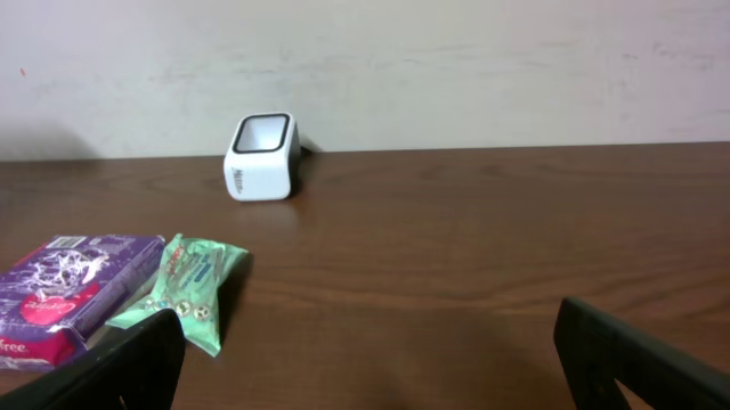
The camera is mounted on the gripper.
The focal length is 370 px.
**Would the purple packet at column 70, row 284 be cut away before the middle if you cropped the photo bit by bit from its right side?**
no

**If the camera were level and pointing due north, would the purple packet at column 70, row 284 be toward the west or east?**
west

